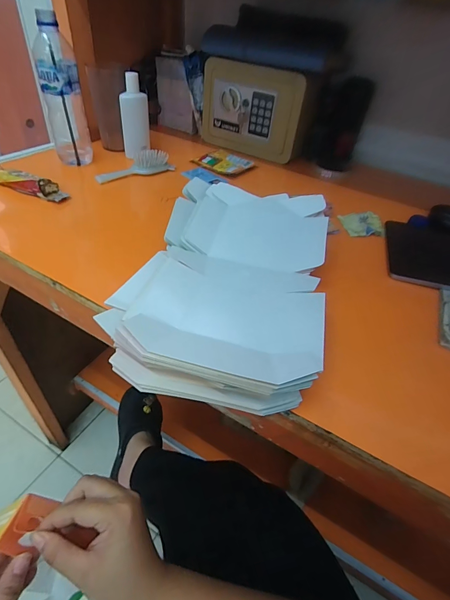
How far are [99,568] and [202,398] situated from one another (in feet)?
0.49

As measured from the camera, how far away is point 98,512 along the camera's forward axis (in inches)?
10.73

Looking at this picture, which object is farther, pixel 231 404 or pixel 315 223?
pixel 315 223

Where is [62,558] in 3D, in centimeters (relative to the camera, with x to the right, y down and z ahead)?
(-12.5, 19.8, 25.3)

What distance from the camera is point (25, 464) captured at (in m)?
1.01

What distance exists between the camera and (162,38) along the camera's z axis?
0.77 m

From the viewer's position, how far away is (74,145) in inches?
24.11

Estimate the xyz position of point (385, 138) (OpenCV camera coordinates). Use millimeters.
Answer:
(425, -427, 867)

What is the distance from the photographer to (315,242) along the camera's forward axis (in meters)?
0.42

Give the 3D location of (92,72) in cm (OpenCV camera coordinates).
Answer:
(-25.5, -43.7, 62.8)

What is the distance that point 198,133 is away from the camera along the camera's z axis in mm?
808

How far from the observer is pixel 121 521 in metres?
0.27

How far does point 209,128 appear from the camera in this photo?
0.75m

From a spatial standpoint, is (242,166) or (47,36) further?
(242,166)

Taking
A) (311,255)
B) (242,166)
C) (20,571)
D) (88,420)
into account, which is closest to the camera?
(20,571)

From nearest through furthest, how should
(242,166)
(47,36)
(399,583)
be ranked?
(47,36) < (242,166) < (399,583)

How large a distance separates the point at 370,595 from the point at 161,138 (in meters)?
1.31

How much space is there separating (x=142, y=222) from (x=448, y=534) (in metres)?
0.78

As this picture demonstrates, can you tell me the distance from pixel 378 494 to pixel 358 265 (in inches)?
11.59

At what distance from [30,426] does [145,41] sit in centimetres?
116.2

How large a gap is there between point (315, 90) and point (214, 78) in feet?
0.70

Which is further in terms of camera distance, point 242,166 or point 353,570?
point 353,570

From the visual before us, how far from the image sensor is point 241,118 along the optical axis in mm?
694
